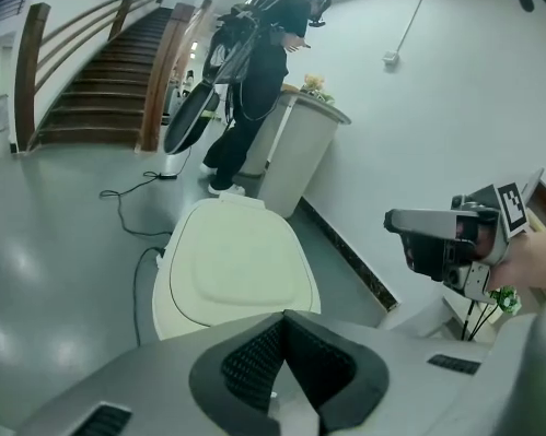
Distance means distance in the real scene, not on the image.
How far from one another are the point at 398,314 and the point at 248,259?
1104 millimetres

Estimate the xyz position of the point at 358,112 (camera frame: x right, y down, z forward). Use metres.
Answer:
(0.616, -0.797, 1.021)

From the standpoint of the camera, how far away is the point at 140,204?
0.82 m

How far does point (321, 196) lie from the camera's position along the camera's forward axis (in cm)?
135.8

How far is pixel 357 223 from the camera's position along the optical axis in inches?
42.25

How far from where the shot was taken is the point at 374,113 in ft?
3.01

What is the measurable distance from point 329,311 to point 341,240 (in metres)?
0.57

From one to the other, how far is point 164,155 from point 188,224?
1561mm

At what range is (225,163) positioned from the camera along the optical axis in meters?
1.06

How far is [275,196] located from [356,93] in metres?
1.03

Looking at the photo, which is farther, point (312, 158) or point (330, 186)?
point (330, 186)

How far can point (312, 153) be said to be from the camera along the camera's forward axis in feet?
3.19

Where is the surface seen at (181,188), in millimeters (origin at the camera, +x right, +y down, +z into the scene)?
(-647, -212, 1089)

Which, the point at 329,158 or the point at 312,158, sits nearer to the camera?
the point at 312,158

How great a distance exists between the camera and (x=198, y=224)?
266mm

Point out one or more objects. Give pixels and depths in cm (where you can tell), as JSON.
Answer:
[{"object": "white counter", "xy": [301, 151], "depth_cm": 95.6}, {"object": "staircase", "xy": [97, 80]}, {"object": "bin", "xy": [235, 266], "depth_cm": 22.0}, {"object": "person", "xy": [263, 52]}]

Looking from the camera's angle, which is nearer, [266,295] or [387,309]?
[266,295]

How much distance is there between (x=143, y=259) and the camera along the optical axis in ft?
1.93
